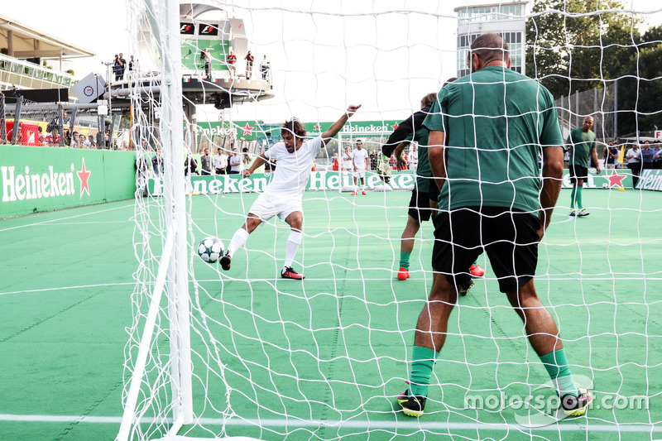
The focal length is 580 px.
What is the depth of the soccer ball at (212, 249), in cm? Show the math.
Endpoints: (210, 235), (210, 263)
Real span ≈ 25.9 cm
Apparent span = 263 - 235 = 28 px
Distance = focal length × real span / apparent span = 580 × 25.9 / 28 = 536.5 cm
